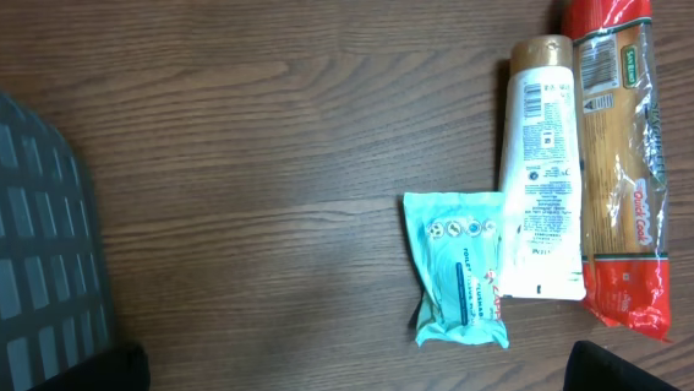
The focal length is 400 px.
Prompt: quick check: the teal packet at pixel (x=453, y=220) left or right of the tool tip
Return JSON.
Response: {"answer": "right"}

